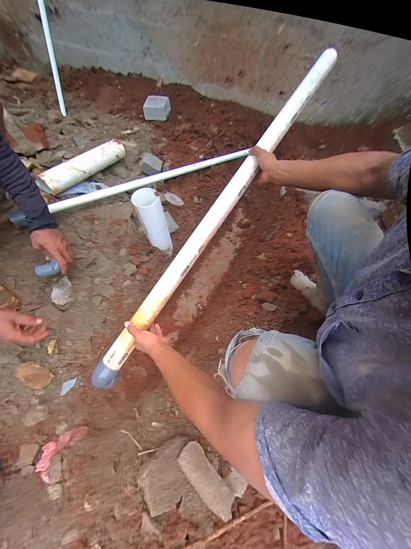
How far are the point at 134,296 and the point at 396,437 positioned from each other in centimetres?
76.5

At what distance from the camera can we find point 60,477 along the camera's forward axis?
53.4cm

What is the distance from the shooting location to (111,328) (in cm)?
73.4

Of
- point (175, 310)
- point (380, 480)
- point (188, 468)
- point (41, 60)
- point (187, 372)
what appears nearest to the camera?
point (380, 480)

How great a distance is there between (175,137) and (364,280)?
1.433m

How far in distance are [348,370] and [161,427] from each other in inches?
21.23

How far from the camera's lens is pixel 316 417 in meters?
0.188

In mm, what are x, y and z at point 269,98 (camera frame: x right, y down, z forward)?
(467, -1284, 1375)

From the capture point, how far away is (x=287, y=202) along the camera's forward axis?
1.076 m

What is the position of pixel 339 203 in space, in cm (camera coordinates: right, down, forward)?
(30.9, -16.3, 43.6)

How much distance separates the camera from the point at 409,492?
0.109 metres

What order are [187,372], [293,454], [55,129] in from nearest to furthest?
[293,454]
[187,372]
[55,129]

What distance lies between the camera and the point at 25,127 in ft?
3.326

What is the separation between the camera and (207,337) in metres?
0.717

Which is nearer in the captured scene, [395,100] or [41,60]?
[395,100]

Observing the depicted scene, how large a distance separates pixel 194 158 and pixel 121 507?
1.476 m

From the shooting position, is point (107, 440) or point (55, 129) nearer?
point (107, 440)

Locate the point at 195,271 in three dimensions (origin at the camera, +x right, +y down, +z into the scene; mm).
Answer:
(-53, -18, 1036)

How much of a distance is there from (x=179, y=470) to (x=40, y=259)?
0.802 meters

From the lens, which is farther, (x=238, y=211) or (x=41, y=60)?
(x=41, y=60)

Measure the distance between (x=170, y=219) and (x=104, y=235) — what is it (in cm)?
31.1

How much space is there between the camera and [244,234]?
1163mm

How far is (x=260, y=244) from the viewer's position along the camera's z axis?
94.1cm
